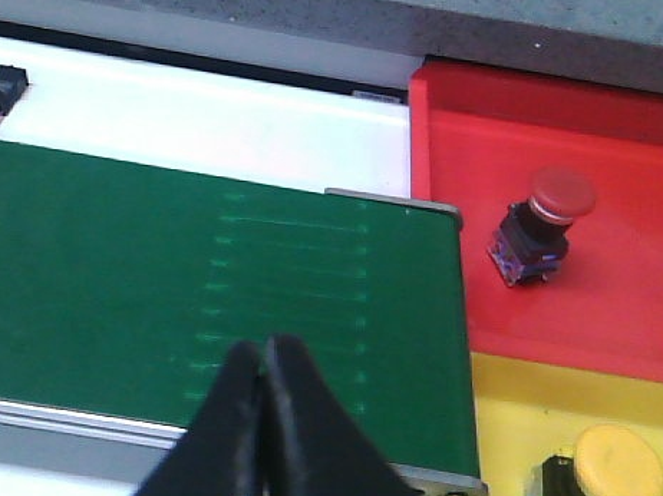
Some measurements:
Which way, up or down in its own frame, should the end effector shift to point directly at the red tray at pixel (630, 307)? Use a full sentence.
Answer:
In gripper coordinates, the vertical direction toward the red tray at pixel (630, 307) is down.
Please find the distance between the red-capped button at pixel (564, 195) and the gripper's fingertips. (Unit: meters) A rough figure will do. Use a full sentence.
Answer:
The red-capped button at pixel (564, 195) sits 0.32 m from the gripper's fingertips.
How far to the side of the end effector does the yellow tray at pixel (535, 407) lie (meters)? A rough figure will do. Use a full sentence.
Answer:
Measured sideways from the fingers, the position of the yellow tray at pixel (535, 407) is 0.15 m to the right.
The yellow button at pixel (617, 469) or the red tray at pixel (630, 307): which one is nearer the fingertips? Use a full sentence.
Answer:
Between the yellow button at pixel (617, 469) and the red tray at pixel (630, 307), my fingertips are closest to the yellow button.
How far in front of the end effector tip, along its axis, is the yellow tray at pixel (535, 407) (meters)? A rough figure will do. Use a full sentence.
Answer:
The axial distance from the jaws to the yellow tray at pixel (535, 407) is 0.22 m.
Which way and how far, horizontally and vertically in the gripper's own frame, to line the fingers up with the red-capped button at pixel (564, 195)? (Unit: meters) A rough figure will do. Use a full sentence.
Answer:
Aligning the claw with the red-capped button at pixel (564, 195) in the gripper frame takes 0.17 m to the right and 0.06 m down.
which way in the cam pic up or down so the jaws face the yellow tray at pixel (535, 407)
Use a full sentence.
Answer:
In the gripper's camera frame, the direction toward the yellow tray at pixel (535, 407) is down.
